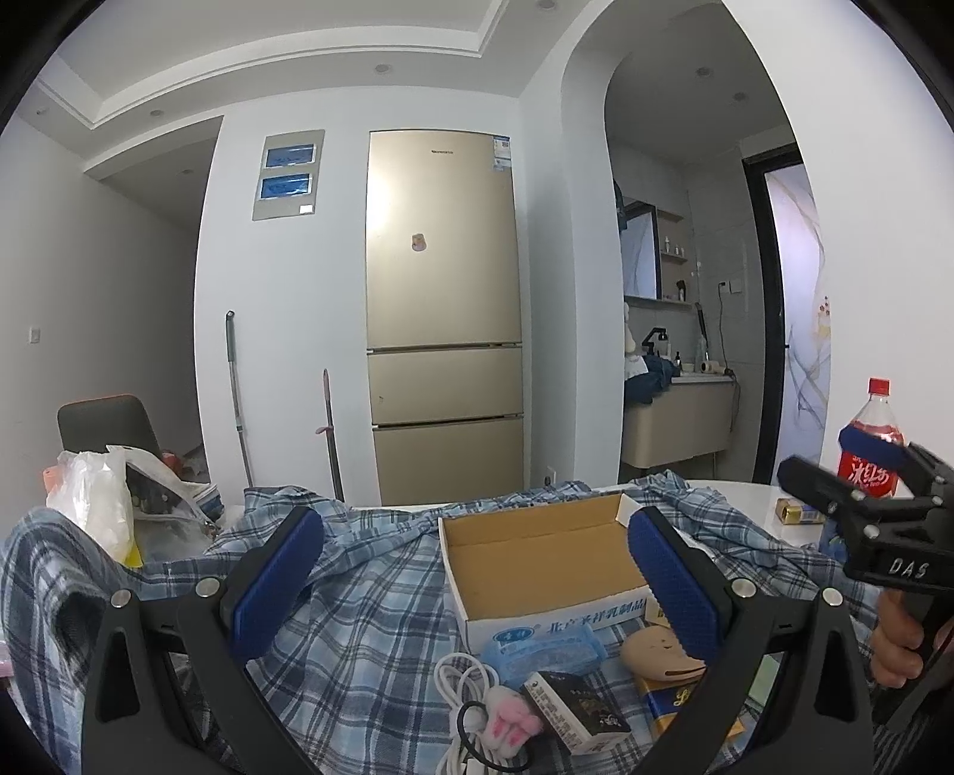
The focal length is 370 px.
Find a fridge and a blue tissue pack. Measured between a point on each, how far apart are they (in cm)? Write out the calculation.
Fridge: at (445, 353), depth ≈ 119.5 cm
Blue tissue pack: at (571, 650), depth ≈ 20.8 cm
Difference across the image ≈ 37.3 cm
Depth difference = 119.5 - 20.8 = 98.7 cm
Distance = √(difference across the image² + depth difference²) = √(37.3² + 98.7²) = 105.5 cm
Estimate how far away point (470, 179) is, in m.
1.122
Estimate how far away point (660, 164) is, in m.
1.834
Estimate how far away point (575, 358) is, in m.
1.415
